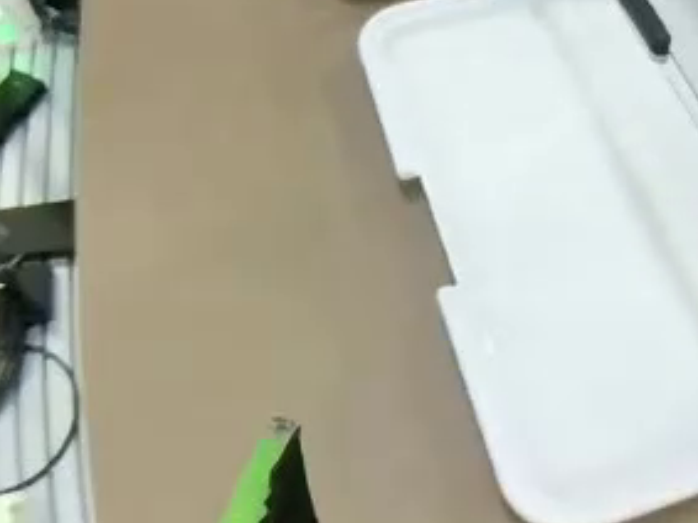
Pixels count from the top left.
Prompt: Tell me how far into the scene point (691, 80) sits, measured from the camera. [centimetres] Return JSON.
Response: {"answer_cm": 42.6}

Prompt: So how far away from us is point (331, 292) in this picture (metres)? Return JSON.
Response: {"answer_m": 0.624}

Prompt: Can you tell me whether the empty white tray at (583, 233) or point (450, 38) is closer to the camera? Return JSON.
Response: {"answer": "empty white tray at (583, 233)"}

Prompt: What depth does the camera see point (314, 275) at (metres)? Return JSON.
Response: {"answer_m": 0.633}

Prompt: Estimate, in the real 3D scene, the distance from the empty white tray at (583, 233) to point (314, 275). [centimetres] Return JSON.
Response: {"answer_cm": 19.0}

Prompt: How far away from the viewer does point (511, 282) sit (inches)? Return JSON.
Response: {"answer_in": 23.2}

